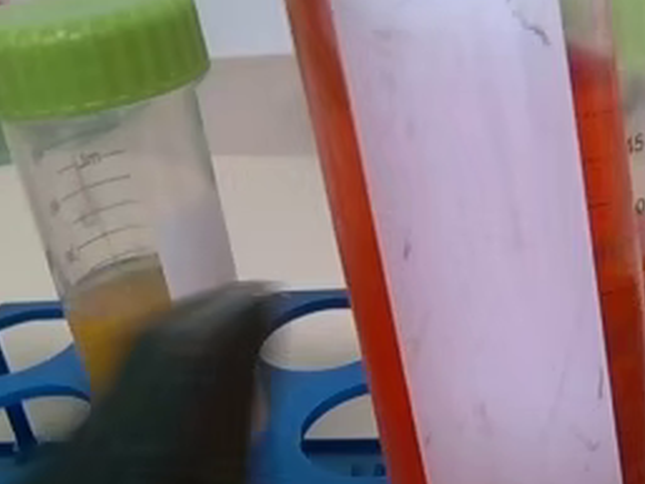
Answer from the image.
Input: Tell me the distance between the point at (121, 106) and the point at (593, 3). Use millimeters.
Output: 76 mm
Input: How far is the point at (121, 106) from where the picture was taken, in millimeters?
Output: 137 mm
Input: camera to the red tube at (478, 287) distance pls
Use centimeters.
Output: 7.8 cm
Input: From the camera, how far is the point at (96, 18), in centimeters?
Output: 13.5 cm
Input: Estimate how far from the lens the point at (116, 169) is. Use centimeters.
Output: 14.2 cm
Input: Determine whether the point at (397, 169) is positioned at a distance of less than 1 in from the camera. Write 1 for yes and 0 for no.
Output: 0
